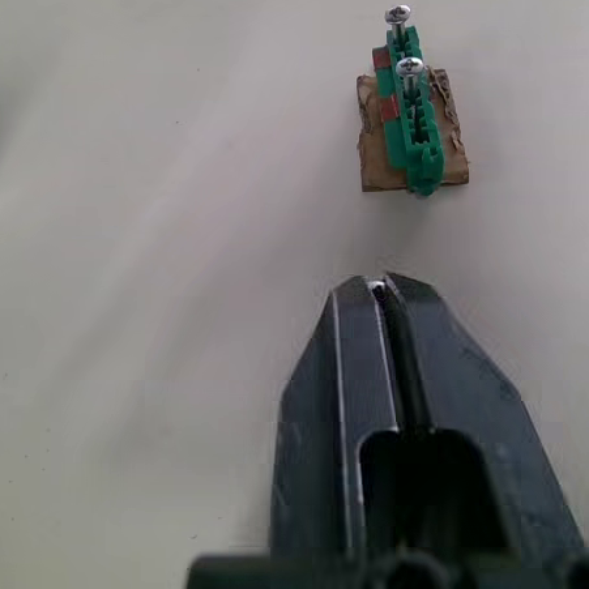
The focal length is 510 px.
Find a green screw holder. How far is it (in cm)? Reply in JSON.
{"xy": [412, 135], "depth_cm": 12.3}
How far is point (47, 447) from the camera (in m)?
0.107
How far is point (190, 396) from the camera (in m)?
0.106
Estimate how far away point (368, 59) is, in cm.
14.4
